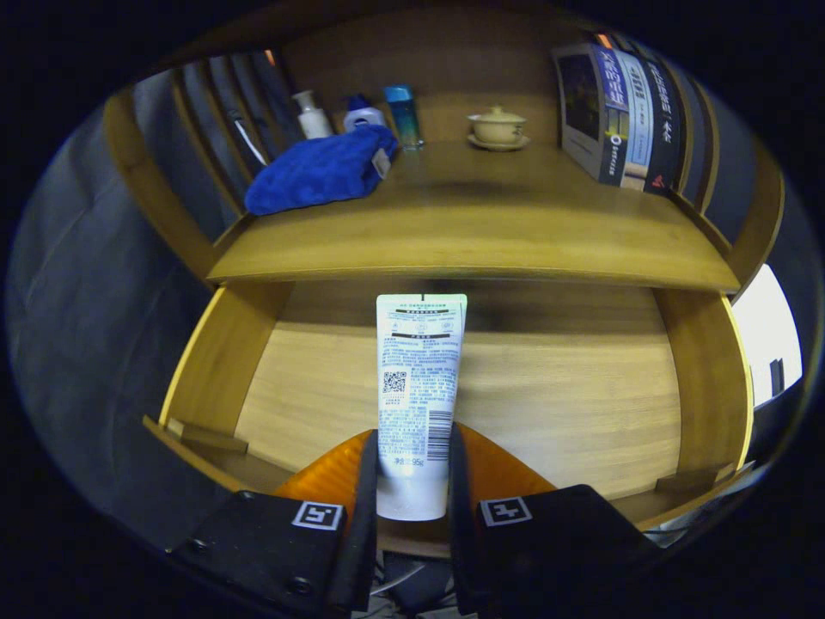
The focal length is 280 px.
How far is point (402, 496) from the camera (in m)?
0.102
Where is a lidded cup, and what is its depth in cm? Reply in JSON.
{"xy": [497, 127], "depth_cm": 28.5}
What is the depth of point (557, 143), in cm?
32.9
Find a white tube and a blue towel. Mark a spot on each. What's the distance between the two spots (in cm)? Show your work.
White tube: pixel (418, 387), depth ≈ 12.0 cm
Blue towel: pixel (320, 172), depth ≈ 25.4 cm
Difference in the image plane ≈ 23.9 cm
Depth difference = 25.4 - 12.0 = 13.4 cm
Straight-line distance = sqrt(difference in the image plane^2 + depth difference^2) = sqrt(23.9^2 + 13.4^2) = 27.4 cm
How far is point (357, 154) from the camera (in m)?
0.261
